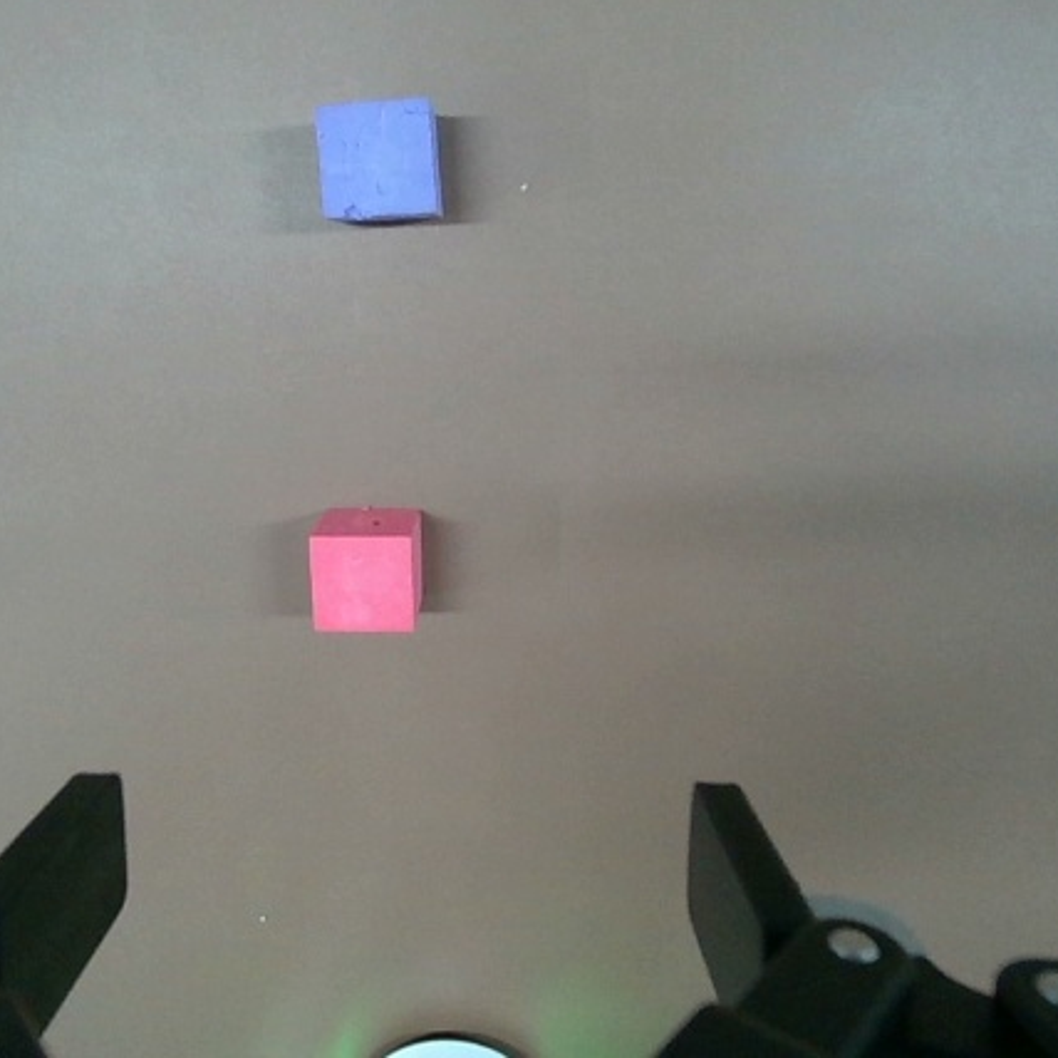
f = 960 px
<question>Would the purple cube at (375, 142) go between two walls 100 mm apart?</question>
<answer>Yes.</answer>
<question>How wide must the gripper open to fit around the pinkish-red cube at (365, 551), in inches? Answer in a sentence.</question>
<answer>A grasp on the pinkish-red cube at (365, 551) requires a jaw opening of about 2.5 in.</answer>
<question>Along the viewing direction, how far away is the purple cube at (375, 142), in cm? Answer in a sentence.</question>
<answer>The depth of the purple cube at (375, 142) is 50.2 cm.</answer>
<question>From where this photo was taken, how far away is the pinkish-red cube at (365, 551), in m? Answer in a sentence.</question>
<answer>The range from the camera to the pinkish-red cube at (365, 551) is 0.552 m.</answer>
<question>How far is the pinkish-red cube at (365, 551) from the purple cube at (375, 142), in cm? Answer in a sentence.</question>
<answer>The direct distance between the pinkish-red cube at (365, 551) and the purple cube at (375, 142) works out to 22.4 cm.</answer>
